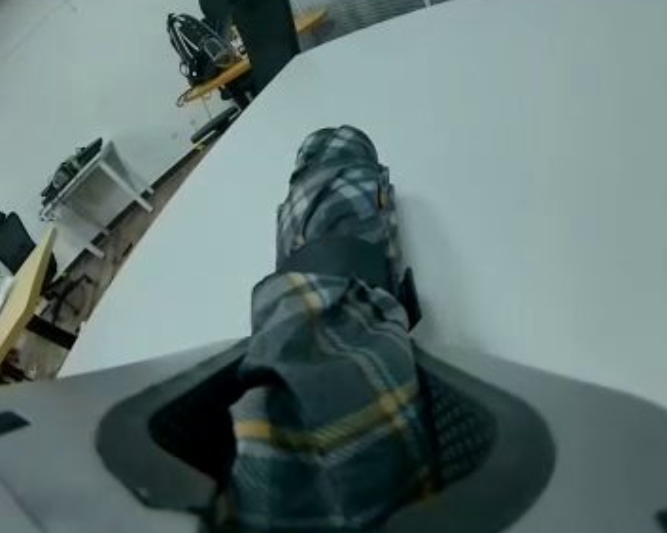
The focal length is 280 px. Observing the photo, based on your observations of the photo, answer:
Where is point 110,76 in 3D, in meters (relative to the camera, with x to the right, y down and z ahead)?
(-1.960, -1.505, 1.702)

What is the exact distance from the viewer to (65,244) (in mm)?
2267

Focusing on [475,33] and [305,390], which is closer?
[305,390]

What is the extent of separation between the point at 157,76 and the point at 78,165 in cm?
103.5

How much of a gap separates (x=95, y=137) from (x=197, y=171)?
105.17 inches

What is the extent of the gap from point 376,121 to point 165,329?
0.288 metres

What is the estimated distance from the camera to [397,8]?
848 mm

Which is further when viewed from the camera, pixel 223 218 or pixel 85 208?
pixel 85 208

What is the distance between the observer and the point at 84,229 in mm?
2294

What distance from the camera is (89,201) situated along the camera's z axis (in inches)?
86.69

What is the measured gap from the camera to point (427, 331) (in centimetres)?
14.9

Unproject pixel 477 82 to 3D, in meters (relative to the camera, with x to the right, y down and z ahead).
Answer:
(0.149, -0.178, 0.230)

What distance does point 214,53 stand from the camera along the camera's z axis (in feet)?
3.609

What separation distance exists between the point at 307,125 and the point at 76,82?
9.323 feet

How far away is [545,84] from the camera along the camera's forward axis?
7.37 inches

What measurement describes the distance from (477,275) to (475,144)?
11.2 cm

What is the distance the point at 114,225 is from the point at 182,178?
92.1 centimetres

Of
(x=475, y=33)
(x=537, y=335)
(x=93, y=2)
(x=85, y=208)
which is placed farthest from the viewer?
(x=85, y=208)

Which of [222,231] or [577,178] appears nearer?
[577,178]

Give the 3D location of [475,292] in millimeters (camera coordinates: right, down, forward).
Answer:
(75, 16, 146)

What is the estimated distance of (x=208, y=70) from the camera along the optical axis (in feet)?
3.482

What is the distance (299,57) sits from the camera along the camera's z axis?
0.560 meters

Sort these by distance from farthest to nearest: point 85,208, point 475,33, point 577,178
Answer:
point 85,208, point 475,33, point 577,178
